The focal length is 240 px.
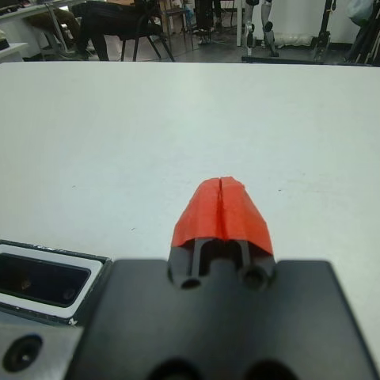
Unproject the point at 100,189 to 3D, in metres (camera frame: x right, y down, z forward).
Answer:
(-0.099, -0.001, 0.277)

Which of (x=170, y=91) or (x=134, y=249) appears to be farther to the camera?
(x=170, y=91)

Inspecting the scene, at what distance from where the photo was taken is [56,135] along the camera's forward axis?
38.4 centimetres

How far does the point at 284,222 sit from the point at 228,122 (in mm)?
200

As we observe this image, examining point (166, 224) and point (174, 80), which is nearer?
point (166, 224)

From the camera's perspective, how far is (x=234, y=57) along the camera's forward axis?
9.456 feet

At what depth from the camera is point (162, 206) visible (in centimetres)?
24.3

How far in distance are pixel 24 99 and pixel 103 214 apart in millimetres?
423

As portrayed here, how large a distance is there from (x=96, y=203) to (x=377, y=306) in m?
0.26

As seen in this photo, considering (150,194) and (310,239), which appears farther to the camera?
(150,194)

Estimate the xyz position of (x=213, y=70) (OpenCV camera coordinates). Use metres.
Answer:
(0.052, -0.261, 0.530)

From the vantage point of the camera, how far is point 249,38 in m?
2.75

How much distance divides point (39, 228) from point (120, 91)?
33.7 centimetres

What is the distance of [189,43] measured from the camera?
3.61 metres

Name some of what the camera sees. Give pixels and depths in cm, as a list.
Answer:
- seated person [117,23]: 256.0 cm

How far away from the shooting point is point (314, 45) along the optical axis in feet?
8.88

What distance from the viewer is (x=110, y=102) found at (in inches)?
18.03

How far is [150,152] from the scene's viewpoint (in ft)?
1.05
